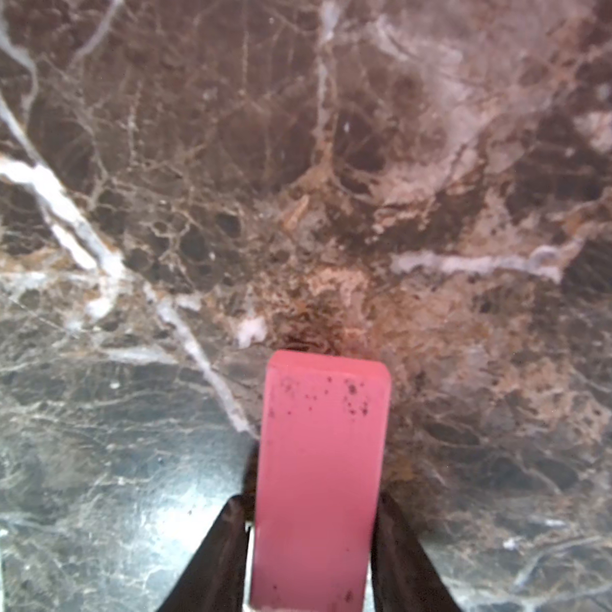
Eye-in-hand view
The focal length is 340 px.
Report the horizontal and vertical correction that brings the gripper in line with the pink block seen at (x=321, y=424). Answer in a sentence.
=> Move 0.3 centimetres to the right and 3.1 centimetres up.
